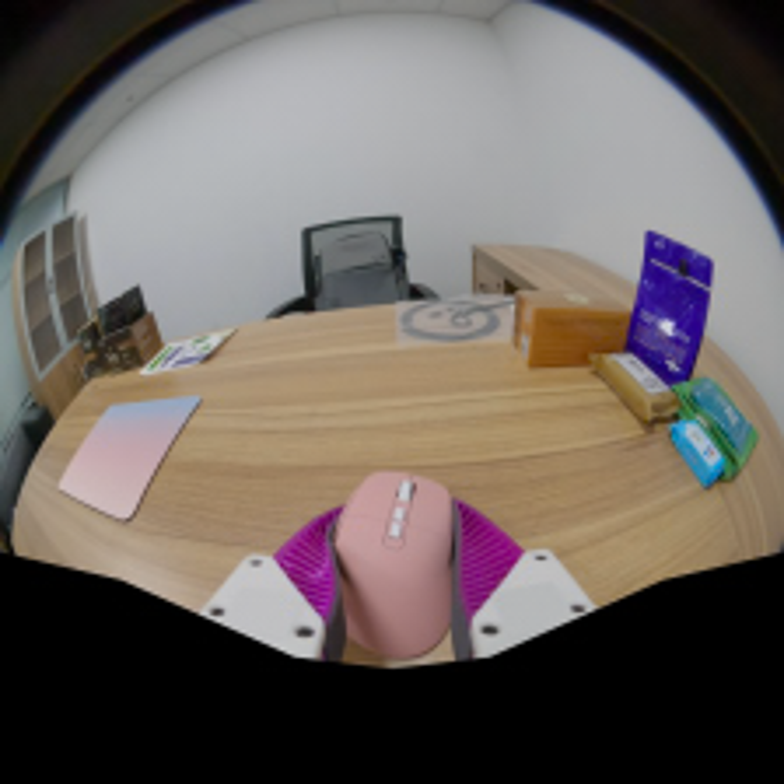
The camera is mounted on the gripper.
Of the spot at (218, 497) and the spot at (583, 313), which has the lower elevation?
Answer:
the spot at (218, 497)
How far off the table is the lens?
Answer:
roughly 7.3 inches
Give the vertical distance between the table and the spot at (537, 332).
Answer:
roughly 1.8 inches
